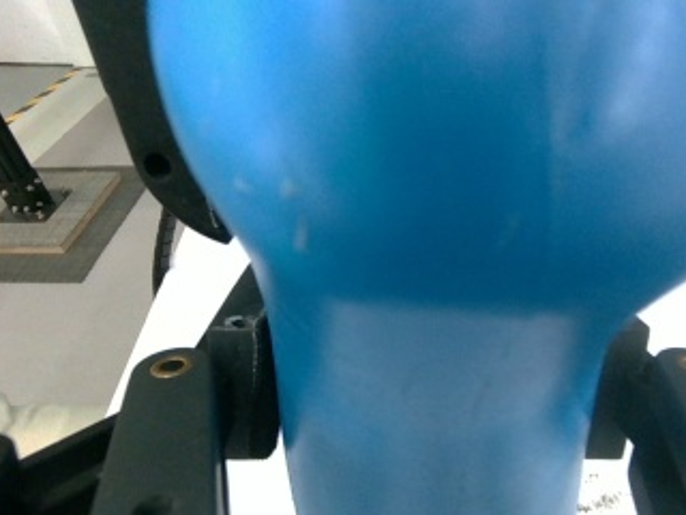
Of the spot at pixel column 554, row 393 and the spot at pixel column 20, row 292, the shallower in depth is the spot at pixel column 554, row 393.
Between the spot at pixel column 73, row 335 and the spot at pixel column 52, row 101, the one that lies farther from the camera is the spot at pixel column 52, row 101.
Seen from the camera, of the spot at pixel column 618, row 417 and the spot at pixel column 48, row 112 the further one is the spot at pixel column 48, row 112.
